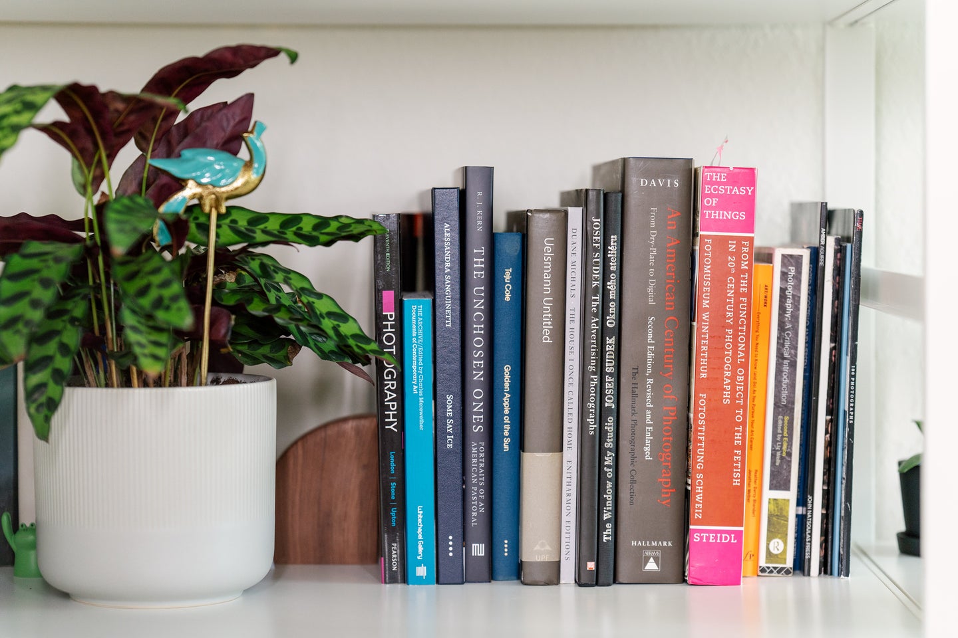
The white ceramic planter seen at <158, 494> is approximately 18 centimeters in width.
The row of books seen at <585, 383> is approximately 37 centimeters in width.
The estimated length of the black book with white lettering seen at <477, 367> is 32 centimeters.
Between the dark planter seen at <911, 511> and the white ceramic planter seen at <158, 494>, the one more in the foreground is the white ceramic planter.
Relative to the camera, the row of books seen at <585, 383> sits at a depth of 91 centimeters.
The scene depth at the black book with white lettering seen at <477, 367> is 91 centimeters.
